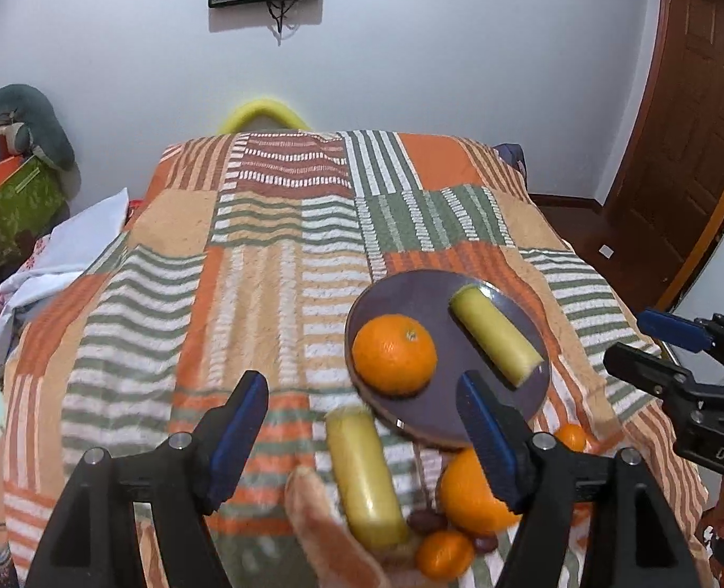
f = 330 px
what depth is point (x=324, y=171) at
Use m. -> 0.480 meters
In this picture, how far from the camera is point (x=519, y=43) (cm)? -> 100.5 centimeters
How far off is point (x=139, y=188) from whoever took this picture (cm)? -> 114.3 centimeters
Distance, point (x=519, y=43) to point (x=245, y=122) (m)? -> 1.244 meters
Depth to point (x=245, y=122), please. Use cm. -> 106.5 centimeters
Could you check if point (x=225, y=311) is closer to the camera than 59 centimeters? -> Yes
